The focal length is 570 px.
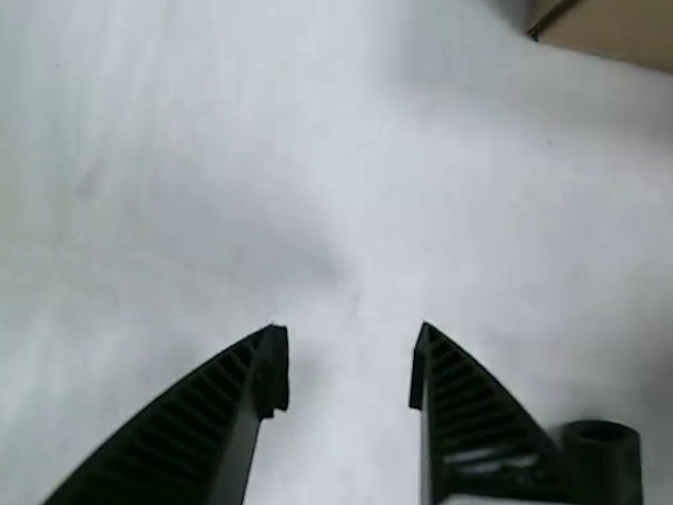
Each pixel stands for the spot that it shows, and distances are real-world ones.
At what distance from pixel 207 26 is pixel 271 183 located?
44 mm

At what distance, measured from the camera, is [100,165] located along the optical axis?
0.148 meters

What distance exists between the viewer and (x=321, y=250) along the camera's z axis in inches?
5.97

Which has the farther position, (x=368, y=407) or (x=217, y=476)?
(x=368, y=407)

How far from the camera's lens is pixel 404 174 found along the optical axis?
6.02 inches

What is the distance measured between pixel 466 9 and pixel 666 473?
0.445 feet

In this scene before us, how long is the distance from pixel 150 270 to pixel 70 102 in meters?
0.048

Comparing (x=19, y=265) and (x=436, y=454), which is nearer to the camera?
(x=436, y=454)

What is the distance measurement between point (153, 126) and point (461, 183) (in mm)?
83

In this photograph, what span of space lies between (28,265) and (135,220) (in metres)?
0.030

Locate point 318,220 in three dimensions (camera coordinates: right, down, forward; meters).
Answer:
(-0.005, -0.009, 0.152)

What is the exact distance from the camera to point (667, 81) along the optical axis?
0.157m

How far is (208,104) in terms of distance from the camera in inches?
5.91

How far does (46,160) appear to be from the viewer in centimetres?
14.7

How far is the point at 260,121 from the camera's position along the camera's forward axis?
15.1 centimetres

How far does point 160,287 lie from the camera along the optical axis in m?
0.149

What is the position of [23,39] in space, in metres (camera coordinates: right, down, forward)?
(-0.081, -0.055, 0.147)

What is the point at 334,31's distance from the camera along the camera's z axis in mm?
152

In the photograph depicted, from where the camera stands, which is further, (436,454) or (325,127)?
(325,127)

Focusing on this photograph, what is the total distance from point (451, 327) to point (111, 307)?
0.090 meters

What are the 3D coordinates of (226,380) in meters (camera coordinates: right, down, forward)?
(-0.021, 0.024, 0.108)
